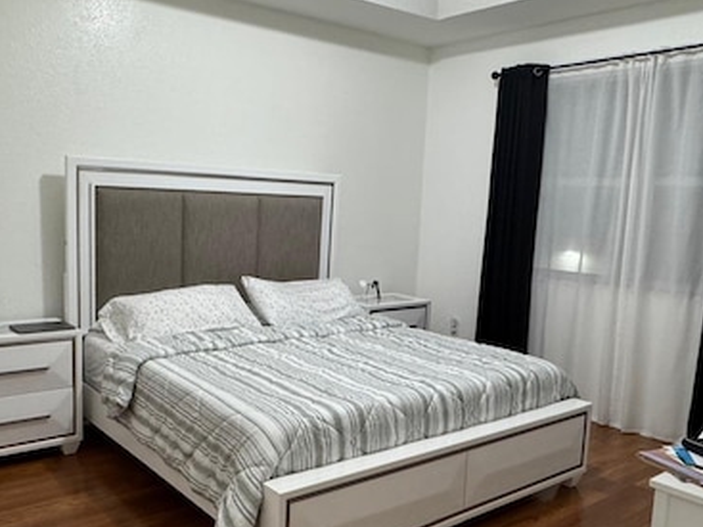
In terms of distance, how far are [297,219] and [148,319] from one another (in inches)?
51.1

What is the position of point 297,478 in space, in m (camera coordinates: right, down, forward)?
(-0.17, 0.68, 2.14)

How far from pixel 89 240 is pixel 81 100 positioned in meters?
0.71

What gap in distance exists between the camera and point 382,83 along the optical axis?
4.79m

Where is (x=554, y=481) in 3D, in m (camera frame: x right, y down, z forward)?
(0.87, 0.95, 2.98)

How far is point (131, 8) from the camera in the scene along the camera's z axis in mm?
3592

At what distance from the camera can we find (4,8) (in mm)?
3203

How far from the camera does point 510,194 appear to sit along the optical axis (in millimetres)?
4460

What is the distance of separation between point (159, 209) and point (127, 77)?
2.32ft

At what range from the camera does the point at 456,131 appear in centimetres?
490

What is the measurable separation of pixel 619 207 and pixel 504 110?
98 centimetres

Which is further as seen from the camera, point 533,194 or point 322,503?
point 533,194

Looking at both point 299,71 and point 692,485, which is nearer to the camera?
point 692,485

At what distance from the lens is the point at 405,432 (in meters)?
2.51

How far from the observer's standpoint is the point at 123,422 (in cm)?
295

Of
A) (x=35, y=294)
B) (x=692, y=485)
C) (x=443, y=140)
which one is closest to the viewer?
(x=692, y=485)

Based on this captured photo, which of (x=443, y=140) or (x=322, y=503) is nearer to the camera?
(x=322, y=503)

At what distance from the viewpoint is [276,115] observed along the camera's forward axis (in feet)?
13.9

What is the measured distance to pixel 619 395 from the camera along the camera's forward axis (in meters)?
4.03

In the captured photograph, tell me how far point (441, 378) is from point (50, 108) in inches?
90.6

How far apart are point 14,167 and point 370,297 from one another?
7.77ft

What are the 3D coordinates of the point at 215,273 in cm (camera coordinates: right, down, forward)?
(-78, 6, 391)

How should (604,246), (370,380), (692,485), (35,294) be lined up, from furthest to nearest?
(604,246) > (35,294) > (370,380) > (692,485)
